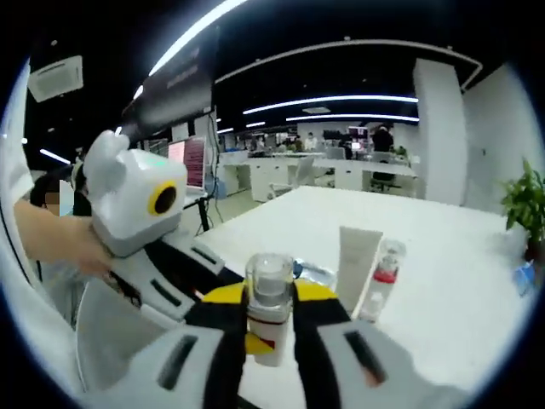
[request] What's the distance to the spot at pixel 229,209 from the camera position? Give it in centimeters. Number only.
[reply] 303.4
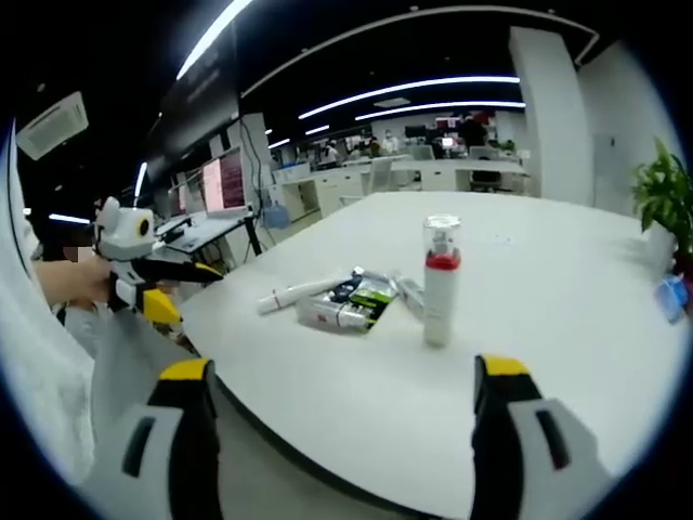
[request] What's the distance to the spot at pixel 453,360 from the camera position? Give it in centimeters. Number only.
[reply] 24.3
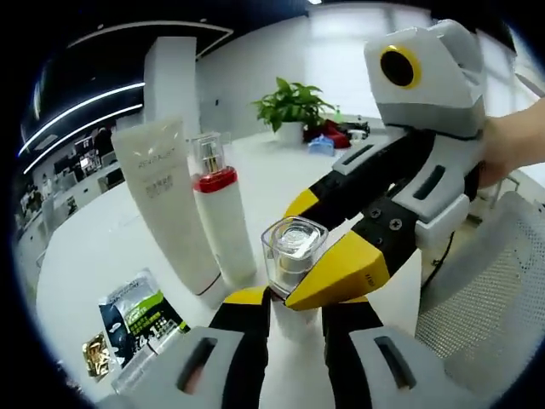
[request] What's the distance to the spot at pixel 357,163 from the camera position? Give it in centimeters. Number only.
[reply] 10.9
